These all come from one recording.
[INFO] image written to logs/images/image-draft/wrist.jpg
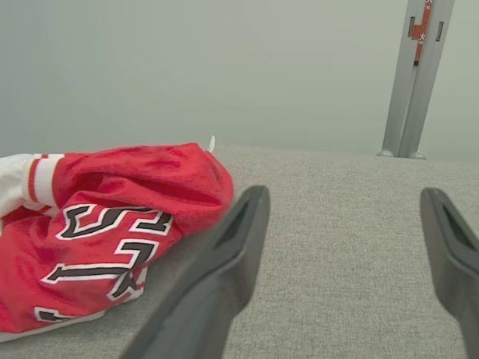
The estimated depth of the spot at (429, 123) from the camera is 69.4 cm.
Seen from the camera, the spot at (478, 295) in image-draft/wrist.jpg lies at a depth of 6.4 cm.
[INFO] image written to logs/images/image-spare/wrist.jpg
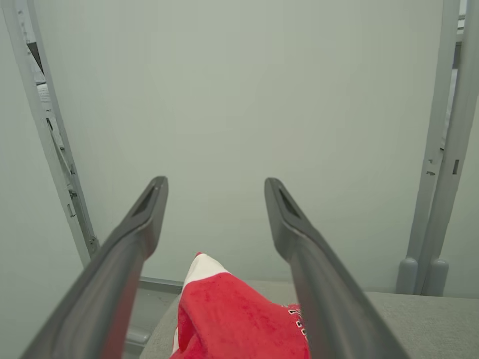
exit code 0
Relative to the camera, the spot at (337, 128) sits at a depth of 56.6 cm.
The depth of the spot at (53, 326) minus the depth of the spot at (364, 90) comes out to -48.4 cm.
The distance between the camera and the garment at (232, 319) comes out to 22.5 cm.
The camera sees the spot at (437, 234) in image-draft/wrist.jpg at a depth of 8.1 cm.
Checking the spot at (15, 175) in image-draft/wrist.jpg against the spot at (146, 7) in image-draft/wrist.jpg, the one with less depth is the spot at (15, 175) in image-draft/wrist.jpg.
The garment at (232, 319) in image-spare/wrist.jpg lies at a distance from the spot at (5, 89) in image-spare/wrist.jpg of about 58.1 cm.
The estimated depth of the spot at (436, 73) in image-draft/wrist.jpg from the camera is 64.5 cm.
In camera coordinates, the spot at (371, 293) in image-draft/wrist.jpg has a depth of 24.6 cm.
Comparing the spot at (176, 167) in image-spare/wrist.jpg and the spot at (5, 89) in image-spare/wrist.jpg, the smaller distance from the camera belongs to the spot at (5, 89) in image-spare/wrist.jpg.
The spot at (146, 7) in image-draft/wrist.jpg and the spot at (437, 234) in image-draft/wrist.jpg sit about 70.8 cm from each other.
